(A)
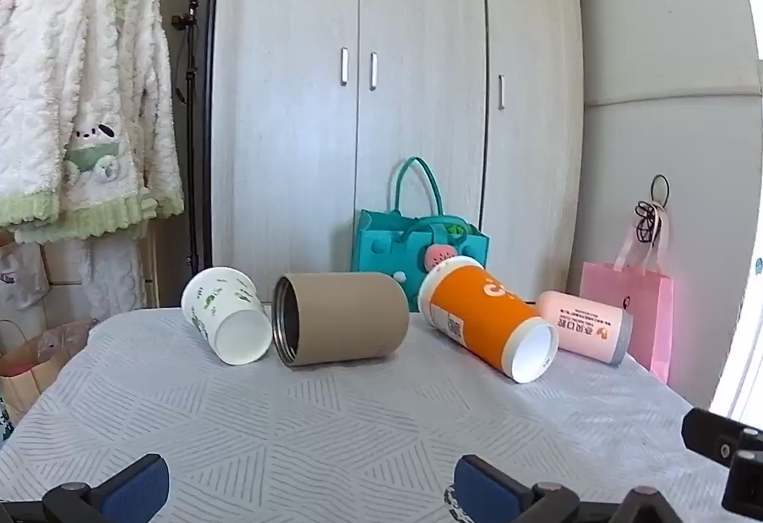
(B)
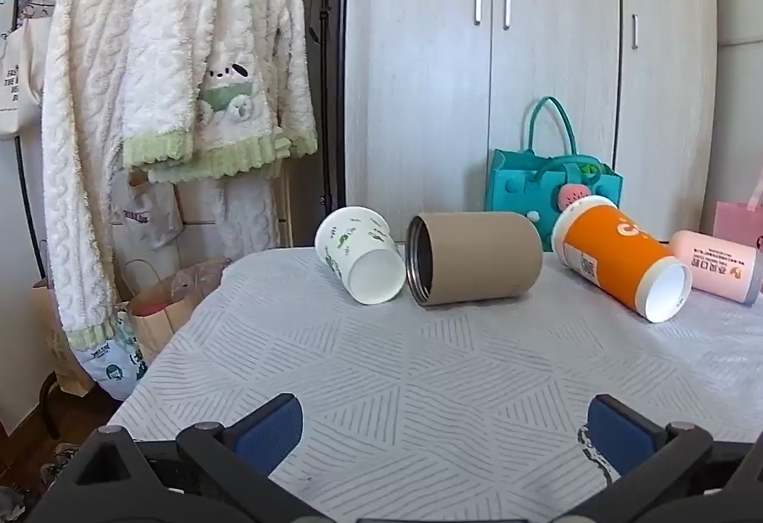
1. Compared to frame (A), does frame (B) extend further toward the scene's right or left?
left
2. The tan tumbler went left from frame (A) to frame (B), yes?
no
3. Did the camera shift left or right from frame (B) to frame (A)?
right
